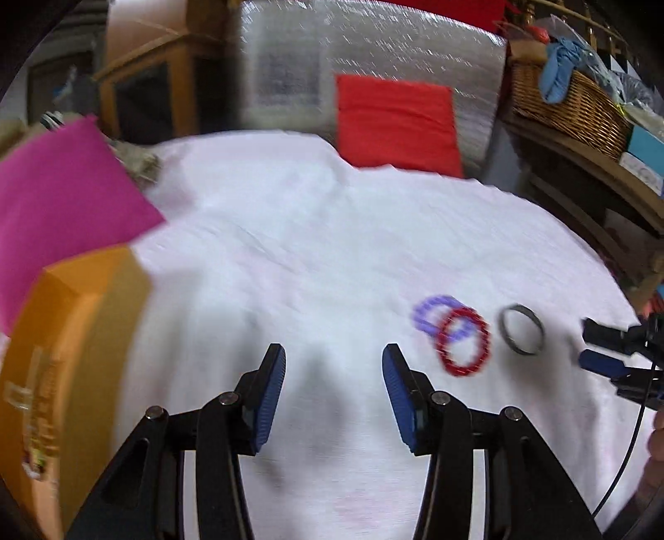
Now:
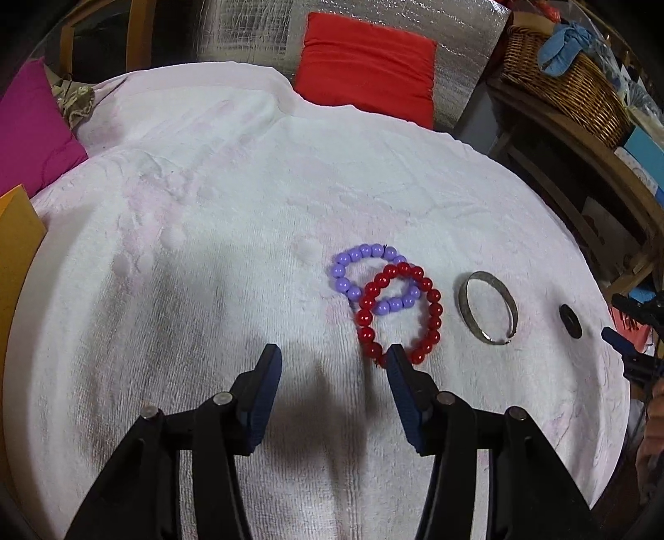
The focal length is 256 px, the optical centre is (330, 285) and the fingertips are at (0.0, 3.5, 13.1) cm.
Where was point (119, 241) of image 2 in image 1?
[247, 301]
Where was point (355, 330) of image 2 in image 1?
[434, 356]
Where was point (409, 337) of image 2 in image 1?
[469, 355]
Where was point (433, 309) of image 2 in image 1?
[484, 335]
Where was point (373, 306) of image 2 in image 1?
[444, 338]
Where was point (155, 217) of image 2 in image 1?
[273, 283]
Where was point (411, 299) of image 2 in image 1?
[468, 330]
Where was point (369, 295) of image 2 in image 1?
[441, 331]
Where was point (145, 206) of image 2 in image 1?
[260, 273]
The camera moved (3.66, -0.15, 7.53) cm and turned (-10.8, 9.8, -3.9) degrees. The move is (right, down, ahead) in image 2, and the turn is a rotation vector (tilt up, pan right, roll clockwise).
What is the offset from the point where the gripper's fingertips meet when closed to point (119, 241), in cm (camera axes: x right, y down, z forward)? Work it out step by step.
In image 1: (247, 301)
Lens distortion: too large to triangulate
Depth by eye: about 13.6 cm
Right of the camera: about -15.4 cm
Down from the camera: about -3.1 cm
Offset = (right, down, depth) - fingertips = (-15.4, -3.1, 13.6) - (0.0, 3.5, 13.1) = (-15.4, -6.6, 0.5) cm
If I closed now, would that point be between the fingertips? no
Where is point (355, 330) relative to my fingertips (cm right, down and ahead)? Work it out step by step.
In image 1: (434, 356)
Lens distortion: too large to triangulate
Depth by eye: about 14.0 cm
Right of the camera = (x - centre x) * depth / focal length = (355 - 330) * 14.0 / 256 = 1.4 cm
Down from the camera = (y - centre y) * depth / focal length = (330 - 285) * 14.0 / 256 = 2.5 cm
Offset = (right, down, depth) - fingertips = (1.4, 2.5, 14.0) - (0.0, 3.5, 13.1) = (1.4, -1.0, 0.9) cm
If I closed now, would that point be between the fingertips? maybe
